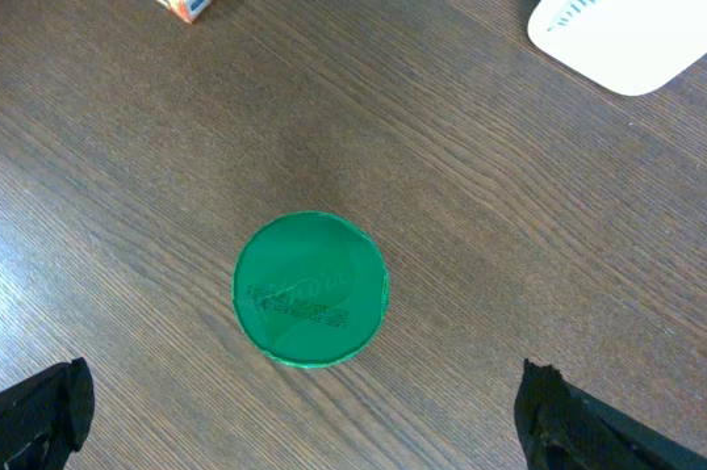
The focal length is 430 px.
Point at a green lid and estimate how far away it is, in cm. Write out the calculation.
Pixel: (310, 276)
Edge pixels: (233, 289), (389, 289)
Apparent span = 389 - 233 = 156 px
Real span: about 6.5 cm
Depth = focal length * real span / apparent span = 430 * 6.5 / 156 = 17.9 cm
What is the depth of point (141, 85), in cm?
29.0
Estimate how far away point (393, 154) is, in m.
0.27
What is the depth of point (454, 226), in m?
0.26
